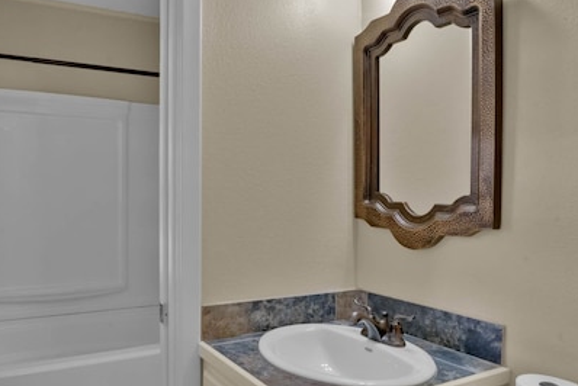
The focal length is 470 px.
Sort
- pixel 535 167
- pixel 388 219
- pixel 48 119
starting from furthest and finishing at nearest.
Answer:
pixel 48 119 > pixel 388 219 > pixel 535 167

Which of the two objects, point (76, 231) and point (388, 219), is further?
point (76, 231)

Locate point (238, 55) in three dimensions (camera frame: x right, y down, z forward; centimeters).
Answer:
(-16, -44, 149)

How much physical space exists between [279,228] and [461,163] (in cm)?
59

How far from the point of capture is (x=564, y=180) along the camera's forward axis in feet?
3.97

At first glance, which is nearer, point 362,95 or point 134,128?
point 362,95

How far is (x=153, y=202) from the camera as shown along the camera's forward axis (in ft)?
9.76

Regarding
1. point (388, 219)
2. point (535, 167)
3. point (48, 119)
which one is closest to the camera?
point (535, 167)

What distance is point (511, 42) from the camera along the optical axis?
1.31 m

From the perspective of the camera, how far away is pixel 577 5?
1.18m

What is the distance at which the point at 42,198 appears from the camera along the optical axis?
8.64 feet

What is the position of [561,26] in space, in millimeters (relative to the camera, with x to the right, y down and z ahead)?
(645, -400, 1212)

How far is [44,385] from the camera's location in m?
2.03

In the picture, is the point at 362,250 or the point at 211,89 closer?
the point at 211,89

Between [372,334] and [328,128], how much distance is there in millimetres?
701

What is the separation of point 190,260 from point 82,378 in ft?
3.85

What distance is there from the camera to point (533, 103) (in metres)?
1.26

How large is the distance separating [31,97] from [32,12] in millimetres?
512

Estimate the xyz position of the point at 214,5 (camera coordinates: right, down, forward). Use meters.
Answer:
(-0.24, -0.58, 1.45)

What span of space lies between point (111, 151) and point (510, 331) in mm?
2338

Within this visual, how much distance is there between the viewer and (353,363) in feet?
4.75

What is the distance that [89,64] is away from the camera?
2.74m

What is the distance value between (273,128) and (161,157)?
1.24 ft
